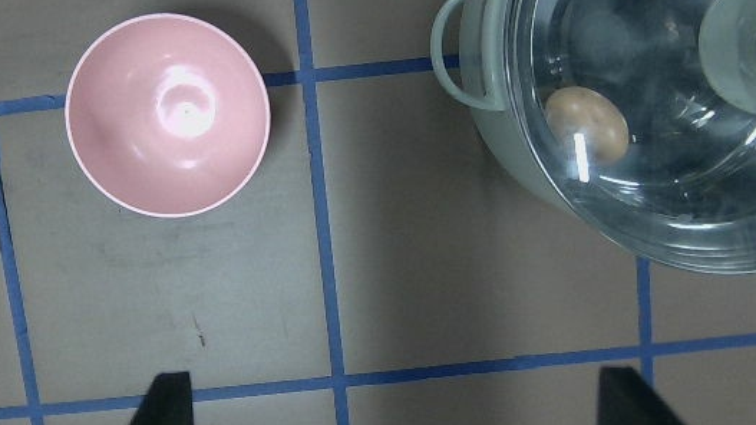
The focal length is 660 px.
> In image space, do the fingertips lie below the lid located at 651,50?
yes
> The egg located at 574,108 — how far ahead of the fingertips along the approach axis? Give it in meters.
0.264 meters
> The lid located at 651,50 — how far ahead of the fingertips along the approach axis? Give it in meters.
0.296 meters
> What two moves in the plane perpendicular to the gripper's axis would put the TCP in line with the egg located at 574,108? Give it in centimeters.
13.6 centimeters to the right and 5.3 centimeters up
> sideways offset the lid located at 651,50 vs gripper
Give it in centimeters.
19.9 centimeters to the right
